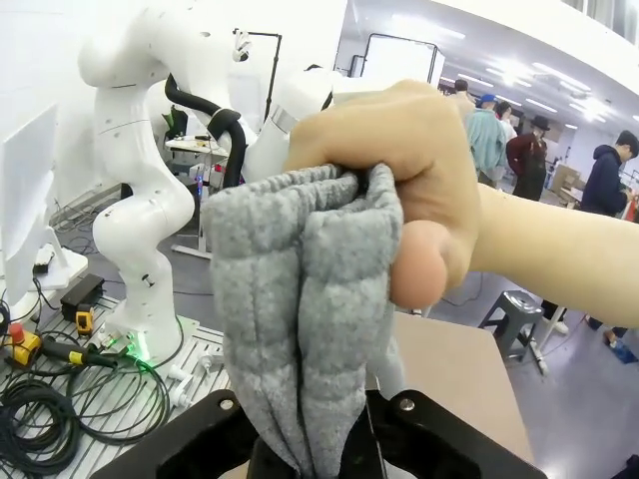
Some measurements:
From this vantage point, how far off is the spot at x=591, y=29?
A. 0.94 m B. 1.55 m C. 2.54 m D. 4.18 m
C. 2.54 m
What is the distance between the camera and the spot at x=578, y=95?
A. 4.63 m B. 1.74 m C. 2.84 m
A. 4.63 m
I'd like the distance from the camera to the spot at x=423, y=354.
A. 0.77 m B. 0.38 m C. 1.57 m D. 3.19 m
A. 0.77 m
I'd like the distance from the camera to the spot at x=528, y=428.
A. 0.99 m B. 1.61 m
B. 1.61 m
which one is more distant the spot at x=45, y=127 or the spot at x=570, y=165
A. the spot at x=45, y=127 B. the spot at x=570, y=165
B. the spot at x=570, y=165
